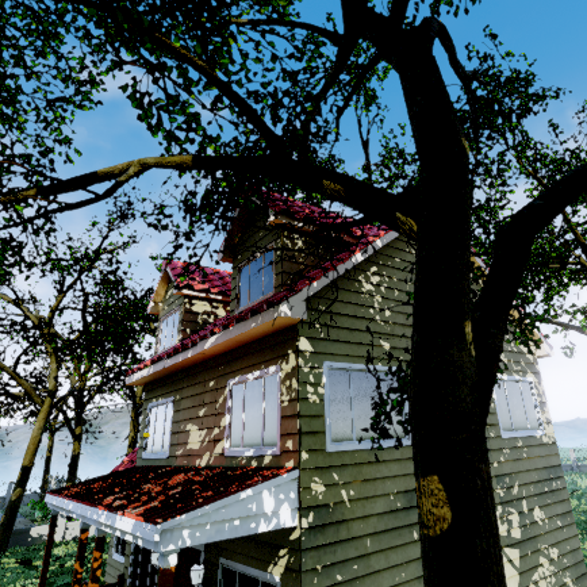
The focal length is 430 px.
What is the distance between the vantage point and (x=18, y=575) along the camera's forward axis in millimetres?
18861

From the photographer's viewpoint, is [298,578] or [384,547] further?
[384,547]

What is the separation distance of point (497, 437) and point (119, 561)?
12.8 metres

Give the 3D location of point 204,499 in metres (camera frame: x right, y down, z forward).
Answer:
(-1.12, 2.67, 6.19)

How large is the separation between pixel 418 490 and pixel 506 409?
9365mm

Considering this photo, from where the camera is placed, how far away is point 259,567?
7261mm

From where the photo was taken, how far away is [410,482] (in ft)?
25.9

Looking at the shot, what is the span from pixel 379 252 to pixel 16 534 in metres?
25.9

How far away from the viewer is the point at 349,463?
7.29 m

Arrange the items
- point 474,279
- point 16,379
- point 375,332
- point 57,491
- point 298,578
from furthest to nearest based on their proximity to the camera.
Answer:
1. point 16,379
2. point 57,491
3. point 375,332
4. point 298,578
5. point 474,279

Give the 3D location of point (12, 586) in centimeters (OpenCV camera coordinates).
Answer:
(-956, 1001, 1739)

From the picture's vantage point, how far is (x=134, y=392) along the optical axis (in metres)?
25.3

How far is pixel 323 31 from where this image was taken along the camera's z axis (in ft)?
20.5

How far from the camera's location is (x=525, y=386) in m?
11.0

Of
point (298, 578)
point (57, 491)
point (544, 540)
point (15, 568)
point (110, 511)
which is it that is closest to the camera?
point (298, 578)

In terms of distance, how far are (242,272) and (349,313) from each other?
9.09ft

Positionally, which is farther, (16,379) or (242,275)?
(16,379)

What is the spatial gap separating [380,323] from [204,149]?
541 cm

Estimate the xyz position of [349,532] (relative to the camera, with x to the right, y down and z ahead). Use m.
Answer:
(0.90, 3.60, 6.96)

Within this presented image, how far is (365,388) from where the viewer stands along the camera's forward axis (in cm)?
798

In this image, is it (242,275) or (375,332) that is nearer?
(375,332)

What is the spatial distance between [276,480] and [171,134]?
628 cm

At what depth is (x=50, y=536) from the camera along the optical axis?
1165cm
